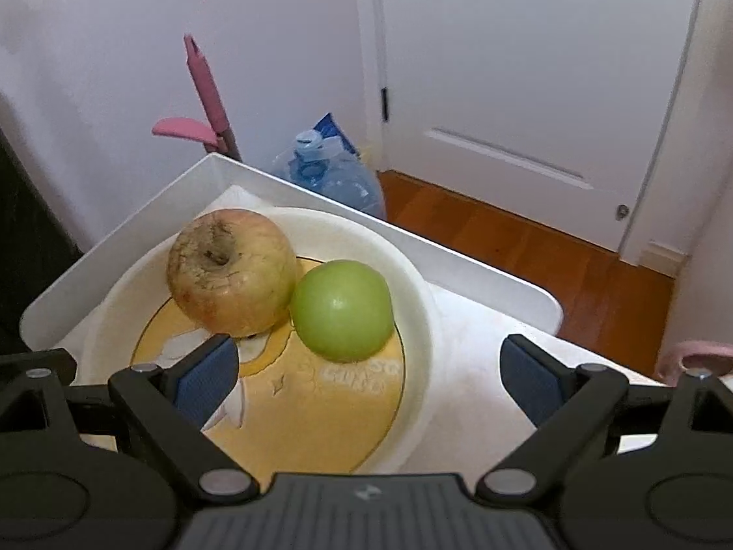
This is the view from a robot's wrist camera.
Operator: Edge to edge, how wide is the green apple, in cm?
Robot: 5.4 cm
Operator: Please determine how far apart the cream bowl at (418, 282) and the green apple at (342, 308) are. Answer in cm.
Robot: 4.8 cm
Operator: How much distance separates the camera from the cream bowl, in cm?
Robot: 25.9 cm
